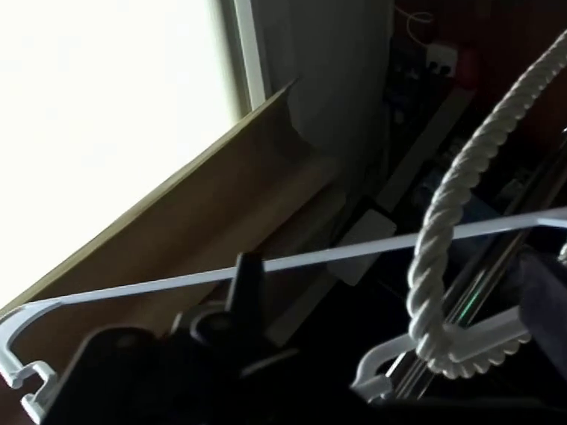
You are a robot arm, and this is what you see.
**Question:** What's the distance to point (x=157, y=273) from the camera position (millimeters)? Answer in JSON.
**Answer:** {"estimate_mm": 1075}

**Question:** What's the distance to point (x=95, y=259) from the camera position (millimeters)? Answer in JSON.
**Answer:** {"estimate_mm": 948}

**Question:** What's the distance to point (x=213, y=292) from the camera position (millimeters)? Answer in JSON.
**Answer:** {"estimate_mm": 1128}

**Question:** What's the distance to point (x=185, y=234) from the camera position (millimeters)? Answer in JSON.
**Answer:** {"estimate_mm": 1103}

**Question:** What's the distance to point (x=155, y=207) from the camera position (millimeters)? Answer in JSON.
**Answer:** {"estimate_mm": 1015}

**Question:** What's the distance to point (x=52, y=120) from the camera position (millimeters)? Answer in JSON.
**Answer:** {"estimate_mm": 879}

